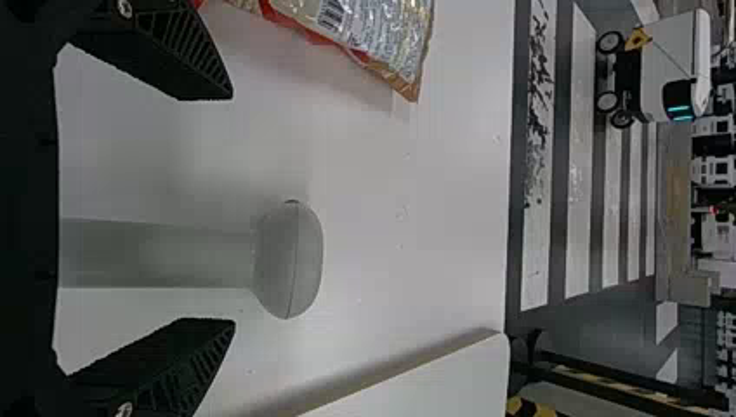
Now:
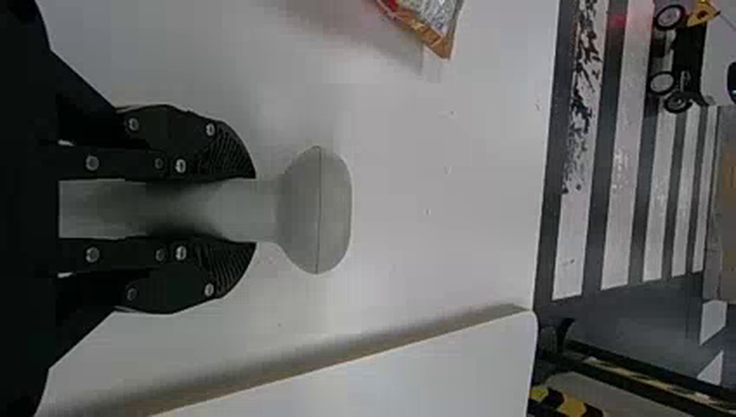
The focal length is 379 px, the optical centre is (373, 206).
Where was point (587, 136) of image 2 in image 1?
[544, 152]
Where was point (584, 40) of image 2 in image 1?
[536, 64]
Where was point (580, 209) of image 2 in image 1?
[542, 222]
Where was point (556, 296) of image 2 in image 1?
[524, 307]
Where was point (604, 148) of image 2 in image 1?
[560, 164]
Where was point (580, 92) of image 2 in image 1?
[535, 112]
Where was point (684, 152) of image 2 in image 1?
[631, 164]
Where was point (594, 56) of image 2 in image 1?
[546, 78]
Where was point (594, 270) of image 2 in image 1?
[558, 280]
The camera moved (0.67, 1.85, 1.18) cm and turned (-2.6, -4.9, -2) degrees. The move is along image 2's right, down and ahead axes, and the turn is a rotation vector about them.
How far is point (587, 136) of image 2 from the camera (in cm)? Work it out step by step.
Match in image 1: (544, 152)
Lens distortion: small
With the camera's turn undone = (544, 152) rotated by (2.6, 4.9, 2) degrees = (588, 138)
Shift in y = 138 - 136 = 2 px, too small to triangulate
Estimated depth ≈ 233.7 cm
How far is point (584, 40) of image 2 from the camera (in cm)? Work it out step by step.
Match in image 1: (536, 64)
Lens distortion: small
With the camera's turn undone = (536, 64) rotated by (2.6, 4.9, 2) degrees = (585, 44)
Shift in y = 44 - 40 = 4 px, too small to triangulate
Estimated depth ≈ 223.1 cm
